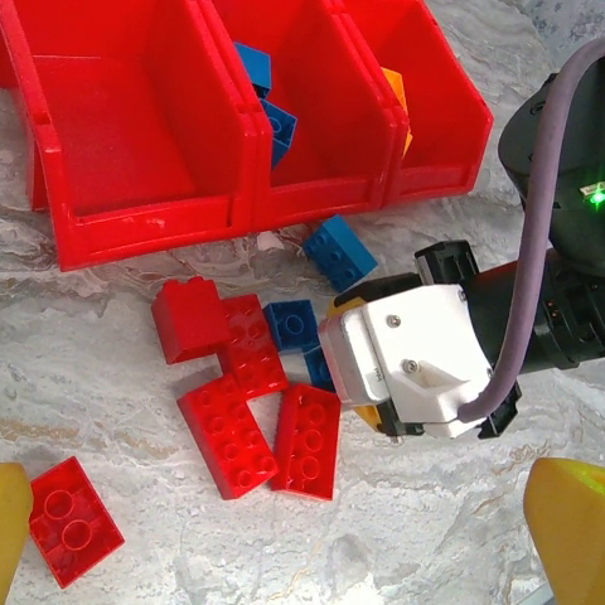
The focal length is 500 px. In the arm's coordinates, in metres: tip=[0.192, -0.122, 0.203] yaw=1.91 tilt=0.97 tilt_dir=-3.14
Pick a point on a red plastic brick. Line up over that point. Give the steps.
Red plastic brick: at (73, 530)
Where the gripper would land: (119, 517)
Gap right in the picture ~ -0.019 m
Gap up in the picture ~ -0.006 m
Picture right, in the arm's axes = (cos(yaw), sin(yaw)) = (cos(1.91), sin(1.91)) = (-0.333, 0.943)
Picture up, in the arm's axes = (-sin(yaw), cos(yaw)) = (-0.943, -0.333)
Move = gap right * picture right + gap up * picture up = -0.019 * (-0.333, 0.943) + (-0.006) * (-0.943, -0.333) = (0.012, -0.016) m
Target = tip + move = (0.192, -0.122) + (0.012, -0.016) = (0.204, -0.138) m
Distance to move = sqrt(0.012**2 + (-0.016)**2) = 0.02000 m
Lined up to begin with (within 0.02 m)? 0.02000 >= 0.02, so no
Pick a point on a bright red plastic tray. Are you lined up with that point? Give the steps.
Bright red plastic tray: at (149, 126)
Where the gripper would land: (119, 517)
Gap right in the picture ~ -0.010 m (as if seen from straight overhead; perspective puts the point's pixel right of the landing spot)
Gap up in the picture ~ 0.258 m
Picture right, in the arm's axes = (cos(yaw), sin(yaw)) = (cos(1.91), sin(1.91)) = (-0.333, 0.943)
Picture up, in the arm's axes = (-sin(yaw), cos(yaw)) = (-0.943, -0.333)
Move = gap right * picture right + gap up * picture up = -0.010 * (-0.333, 0.943) + 0.258 * (-0.943, -0.333) = (-0.240, -0.095) m
Target = tip + move = (0.192, -0.122) + (-0.240, -0.095) = (-0.048, -0.217) m
Distance to move = sqrt((-0.240)**2 + (-0.095)**2) = 0.258 m
Lined up (within 0.02 m)? 0.258 >= 0.02, so no
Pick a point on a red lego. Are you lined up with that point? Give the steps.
Red lego: at (308, 427)
Where the gripper would land: (119, 517)
Gap right in the picture ~ 0.105 m
Gap up in the picture ~ 0.052 m
Picture right, in the arm's axes = (cos(yaw), sin(yaw)) = (cos(1.91), sin(1.91)) = (-0.333, 0.943)
Picture up, in the arm's axes = (-sin(yaw), cos(yaw)) = (-0.943, -0.333)
Move = gap right * picture right + gap up * picture up = 0.105 * (-0.333, 0.943) + 0.052 * (-0.943, -0.333) = (-0.084, 0.082) m
Target = tip + move = (0.192, -0.122) + (-0.084, 0.082) = (0.108, -0.040) m
Distance to move = sqrt((-0.084)**2 + 0.082**2) = 0.117 m
Lined up (within 0.02 m)? 0.117 >= 0.02, so no
